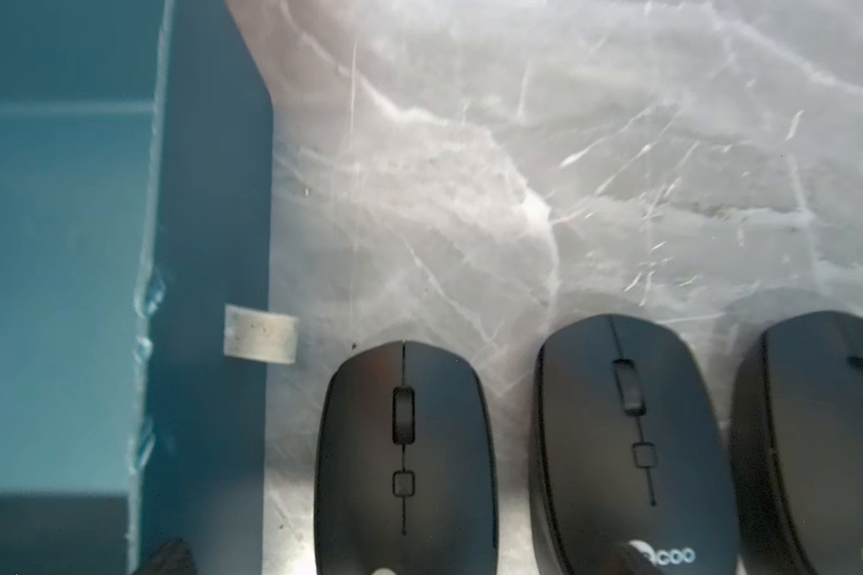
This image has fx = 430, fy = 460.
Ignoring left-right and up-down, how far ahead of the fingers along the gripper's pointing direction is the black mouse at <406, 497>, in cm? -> 3.3 cm.
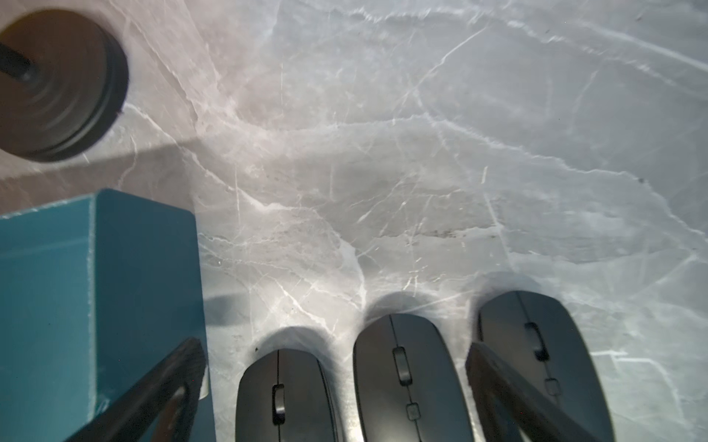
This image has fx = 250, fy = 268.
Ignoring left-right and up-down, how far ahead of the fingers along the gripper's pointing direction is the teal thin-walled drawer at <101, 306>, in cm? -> 1.7 cm.
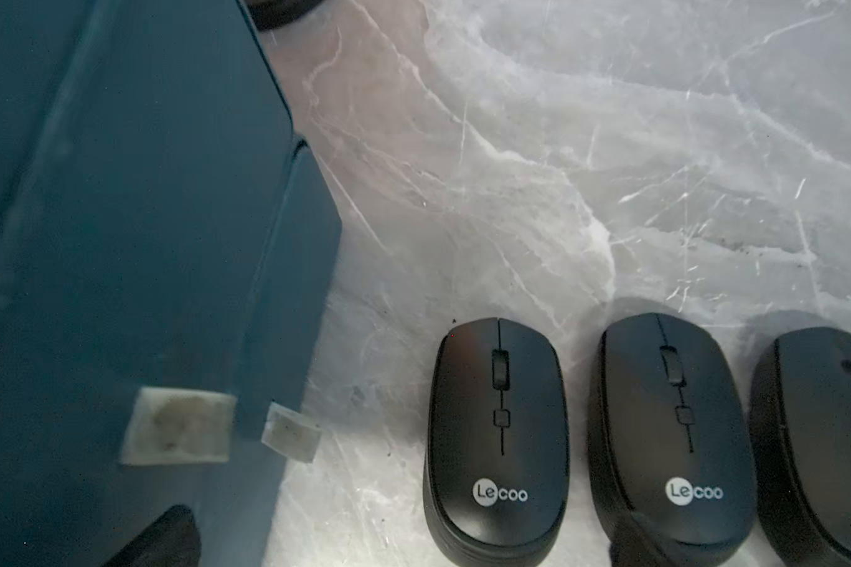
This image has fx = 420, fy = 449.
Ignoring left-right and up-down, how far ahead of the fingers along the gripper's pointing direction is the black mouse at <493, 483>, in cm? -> 5.5 cm.
